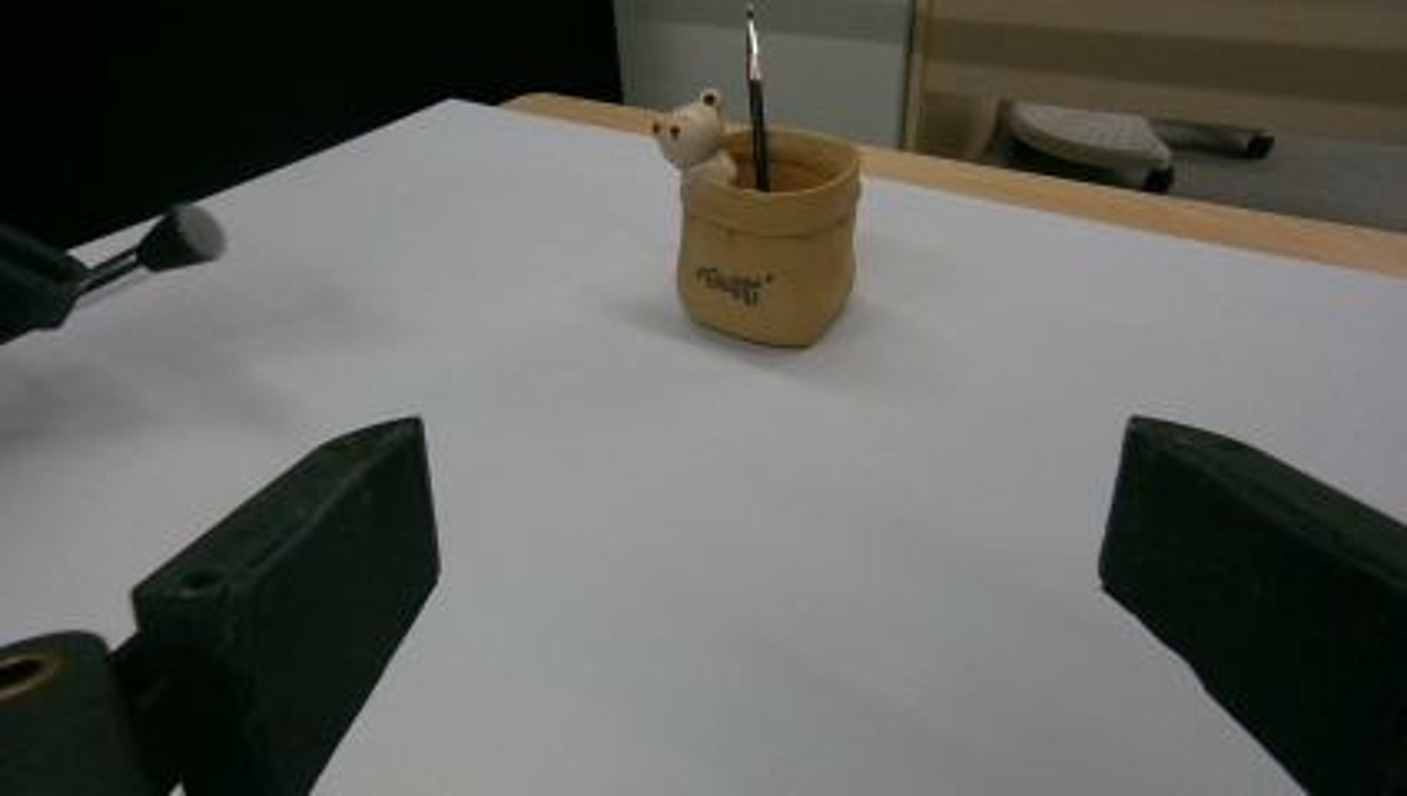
Tell me how wide the holder is.
Answer: 74 mm
Need depth of the thin dark brush from the camera.
Answer: 331 mm
